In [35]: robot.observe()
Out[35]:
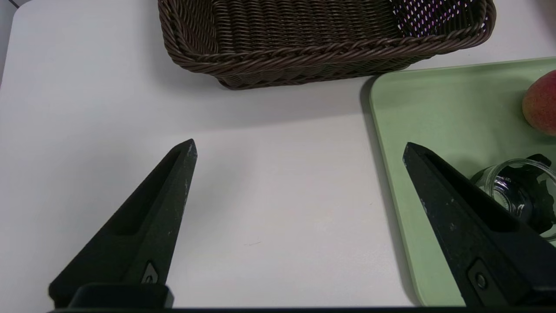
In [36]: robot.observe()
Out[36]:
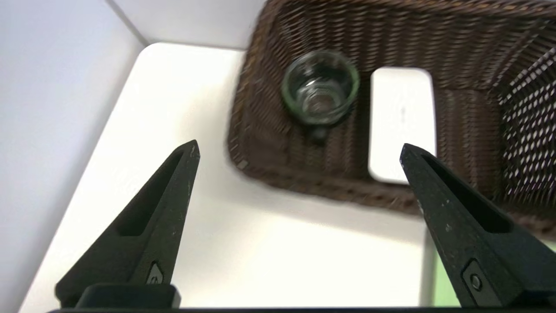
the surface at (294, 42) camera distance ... 31.1 cm.
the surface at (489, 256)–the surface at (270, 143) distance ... 23.5 cm.
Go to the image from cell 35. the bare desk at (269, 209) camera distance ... 29.3 cm.
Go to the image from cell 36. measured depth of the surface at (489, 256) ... 6.9 cm.
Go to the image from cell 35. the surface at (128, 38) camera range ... 35.2 cm.
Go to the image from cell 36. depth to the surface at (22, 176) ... 30.6 cm.
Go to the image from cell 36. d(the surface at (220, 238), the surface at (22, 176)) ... 22.8 cm.
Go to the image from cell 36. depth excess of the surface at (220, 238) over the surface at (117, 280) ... 25.1 cm.
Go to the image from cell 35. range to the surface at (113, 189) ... 29.5 cm.
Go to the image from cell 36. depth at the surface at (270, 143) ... 29.3 cm.
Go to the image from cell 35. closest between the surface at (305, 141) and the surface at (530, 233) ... The surface at (530, 233).
